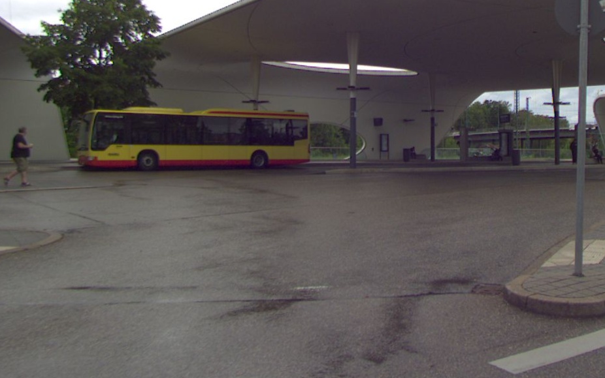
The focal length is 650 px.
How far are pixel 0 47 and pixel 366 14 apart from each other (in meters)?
24.0

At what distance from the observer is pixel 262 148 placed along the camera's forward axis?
35.5m

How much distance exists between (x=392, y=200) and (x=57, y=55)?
75.5 feet

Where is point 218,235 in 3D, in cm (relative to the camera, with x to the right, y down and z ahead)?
(-125, 67, 1021)

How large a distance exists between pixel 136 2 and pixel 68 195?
1978cm

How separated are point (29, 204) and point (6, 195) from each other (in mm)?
2769

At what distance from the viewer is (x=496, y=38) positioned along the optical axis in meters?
33.0

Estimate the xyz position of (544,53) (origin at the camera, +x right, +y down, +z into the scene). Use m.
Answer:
(14.69, -7.89, 37.55)

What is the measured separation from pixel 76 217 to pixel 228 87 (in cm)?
3874

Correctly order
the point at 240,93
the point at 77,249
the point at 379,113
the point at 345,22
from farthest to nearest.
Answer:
the point at 379,113, the point at 240,93, the point at 345,22, the point at 77,249

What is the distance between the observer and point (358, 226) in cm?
1100

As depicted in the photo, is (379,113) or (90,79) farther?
(379,113)

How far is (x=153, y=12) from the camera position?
35.8 m

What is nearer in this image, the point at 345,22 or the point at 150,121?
the point at 345,22

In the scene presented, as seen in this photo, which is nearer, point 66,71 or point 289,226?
point 289,226

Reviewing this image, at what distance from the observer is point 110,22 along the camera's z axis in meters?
32.3

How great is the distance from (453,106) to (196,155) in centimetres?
3537

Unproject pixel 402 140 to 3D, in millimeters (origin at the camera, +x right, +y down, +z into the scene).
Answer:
(9303, -4336, 59401)

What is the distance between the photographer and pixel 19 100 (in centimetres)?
4358

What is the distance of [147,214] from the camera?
1301 centimetres

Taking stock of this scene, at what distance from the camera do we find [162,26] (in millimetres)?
35040

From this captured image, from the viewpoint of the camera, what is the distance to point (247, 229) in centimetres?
1073

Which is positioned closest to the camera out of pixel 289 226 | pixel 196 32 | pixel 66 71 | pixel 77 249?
pixel 77 249
